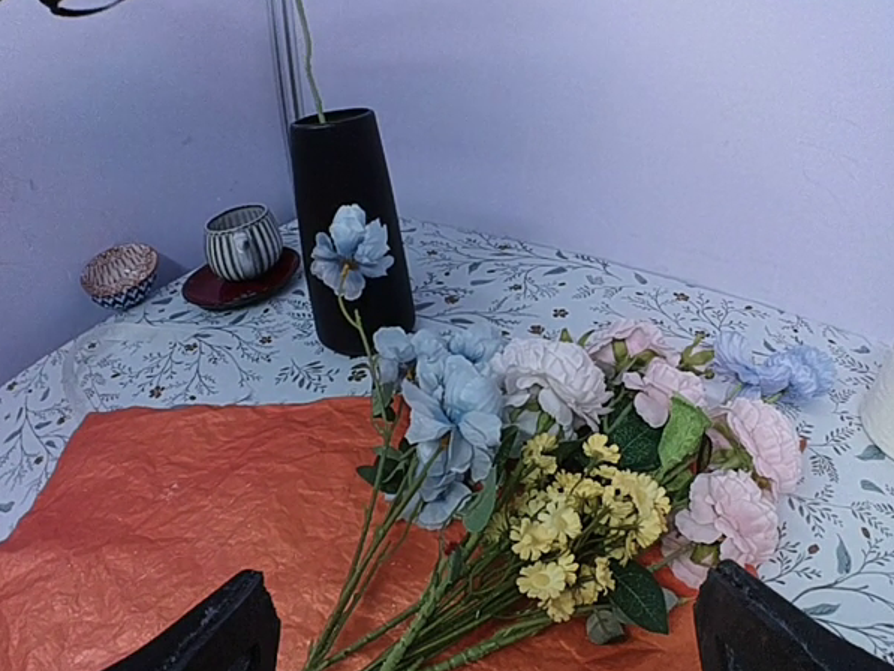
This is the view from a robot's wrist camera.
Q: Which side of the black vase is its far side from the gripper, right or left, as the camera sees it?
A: Left.
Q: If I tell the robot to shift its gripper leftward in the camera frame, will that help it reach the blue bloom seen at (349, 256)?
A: Yes.
